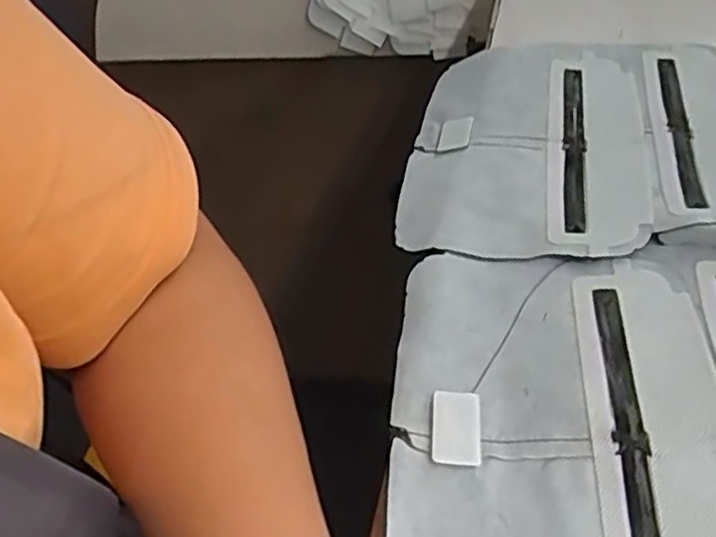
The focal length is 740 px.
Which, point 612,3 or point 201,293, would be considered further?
point 612,3

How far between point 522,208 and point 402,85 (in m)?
0.35

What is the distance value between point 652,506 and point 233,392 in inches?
6.18

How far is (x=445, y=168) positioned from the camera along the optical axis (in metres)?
0.41

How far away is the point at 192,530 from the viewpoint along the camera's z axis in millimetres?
223

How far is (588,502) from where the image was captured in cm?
26.7

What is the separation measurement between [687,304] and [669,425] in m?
0.07

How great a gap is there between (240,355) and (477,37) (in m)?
0.47

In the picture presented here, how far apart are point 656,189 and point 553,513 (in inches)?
7.60

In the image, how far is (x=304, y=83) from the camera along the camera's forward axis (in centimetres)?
73.9

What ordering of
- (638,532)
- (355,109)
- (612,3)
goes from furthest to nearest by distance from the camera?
(355,109)
(612,3)
(638,532)

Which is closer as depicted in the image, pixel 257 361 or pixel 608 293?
pixel 257 361

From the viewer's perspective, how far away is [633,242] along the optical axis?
0.34m

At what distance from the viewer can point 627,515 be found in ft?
0.86

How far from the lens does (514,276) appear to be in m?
0.35

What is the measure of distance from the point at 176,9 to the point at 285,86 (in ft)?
0.45

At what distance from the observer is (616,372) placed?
0.30m

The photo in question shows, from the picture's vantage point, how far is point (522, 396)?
0.30 metres

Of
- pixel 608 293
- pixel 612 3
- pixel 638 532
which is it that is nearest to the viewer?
pixel 638 532

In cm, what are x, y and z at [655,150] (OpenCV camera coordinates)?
(16.4, -6.5, 39.9)

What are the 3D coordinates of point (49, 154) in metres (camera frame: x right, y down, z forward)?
(-0.090, -0.034, 0.222)

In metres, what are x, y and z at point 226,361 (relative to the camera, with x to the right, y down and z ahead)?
(-0.048, 0.034, 0.276)
